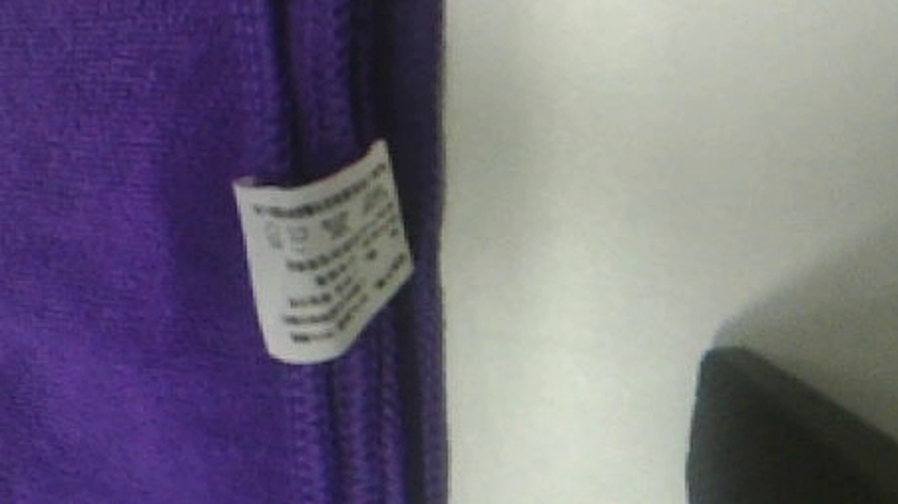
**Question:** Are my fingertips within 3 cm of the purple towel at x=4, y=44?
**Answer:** no

